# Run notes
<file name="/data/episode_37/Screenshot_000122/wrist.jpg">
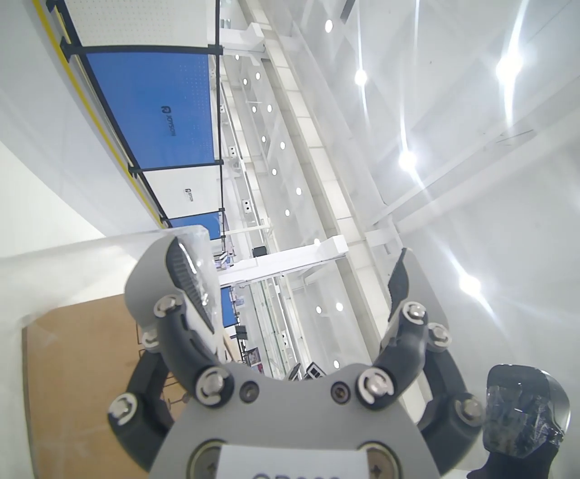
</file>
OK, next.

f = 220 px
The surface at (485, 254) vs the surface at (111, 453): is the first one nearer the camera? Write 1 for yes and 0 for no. 0
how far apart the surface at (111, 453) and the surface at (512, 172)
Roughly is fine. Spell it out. four hundred eighty-eight centimetres
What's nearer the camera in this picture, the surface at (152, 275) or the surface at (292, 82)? the surface at (152, 275)
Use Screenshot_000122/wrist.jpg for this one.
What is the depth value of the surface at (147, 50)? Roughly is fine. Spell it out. one hundred sixty-two centimetres
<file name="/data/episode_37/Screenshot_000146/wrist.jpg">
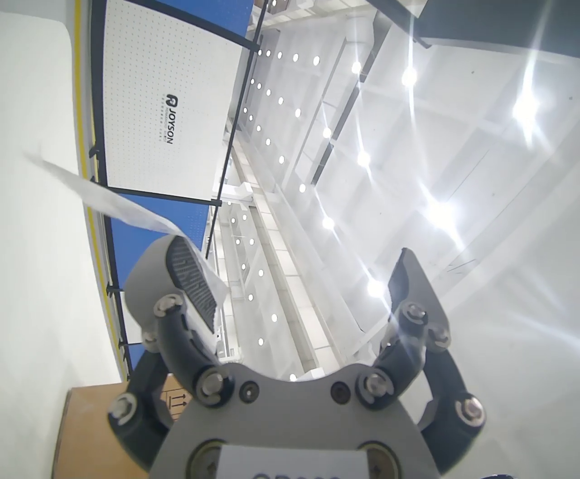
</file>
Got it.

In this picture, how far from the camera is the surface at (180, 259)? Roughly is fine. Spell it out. ten centimetres
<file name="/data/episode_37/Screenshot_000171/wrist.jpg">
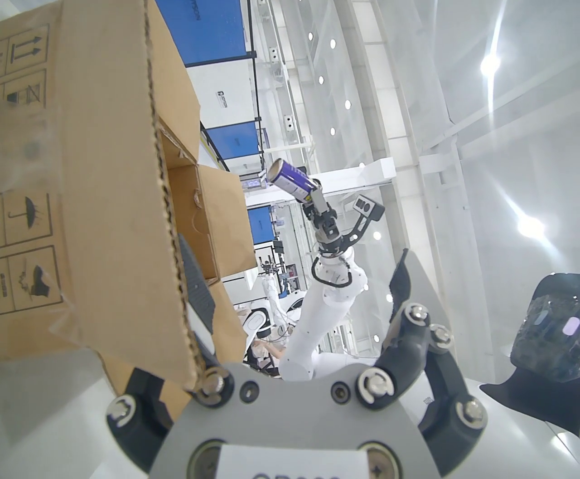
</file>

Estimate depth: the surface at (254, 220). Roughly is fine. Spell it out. seven hundred eighteen centimetres
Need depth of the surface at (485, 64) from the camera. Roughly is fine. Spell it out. three hundred sixteen centimetres
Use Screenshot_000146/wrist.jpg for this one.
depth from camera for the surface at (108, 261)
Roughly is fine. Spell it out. two hundred forty-six centimetres
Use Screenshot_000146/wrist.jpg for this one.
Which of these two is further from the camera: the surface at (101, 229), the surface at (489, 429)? the surface at (489, 429)
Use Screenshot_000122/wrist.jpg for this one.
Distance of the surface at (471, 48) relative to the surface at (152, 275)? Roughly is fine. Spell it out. five hundred four centimetres
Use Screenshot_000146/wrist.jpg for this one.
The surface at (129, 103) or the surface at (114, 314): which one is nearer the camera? the surface at (129, 103)
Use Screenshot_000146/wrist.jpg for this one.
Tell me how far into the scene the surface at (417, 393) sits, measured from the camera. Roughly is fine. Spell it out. four hundred twelve centimetres
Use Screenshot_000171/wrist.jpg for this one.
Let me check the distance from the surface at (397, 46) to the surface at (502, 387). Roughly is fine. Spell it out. six hundred thirty-one centimetres
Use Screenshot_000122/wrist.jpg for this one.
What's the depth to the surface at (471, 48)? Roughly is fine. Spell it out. three hundred three centimetres
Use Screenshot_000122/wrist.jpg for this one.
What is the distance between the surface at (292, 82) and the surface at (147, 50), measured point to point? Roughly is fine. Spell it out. five hundred eighty-five centimetres
